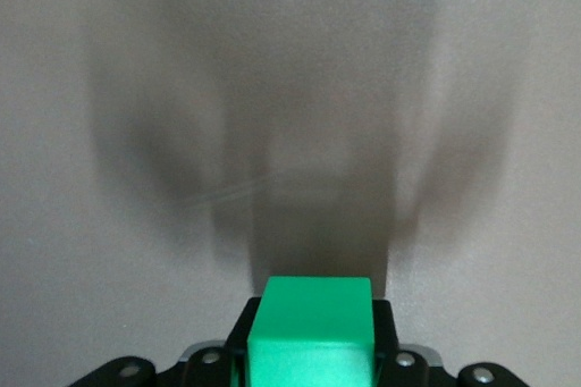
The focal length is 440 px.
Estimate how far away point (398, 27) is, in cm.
14.5
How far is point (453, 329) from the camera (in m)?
0.175
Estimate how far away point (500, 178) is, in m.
0.158
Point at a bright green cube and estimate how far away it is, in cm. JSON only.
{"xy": [311, 342], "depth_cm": 11.4}
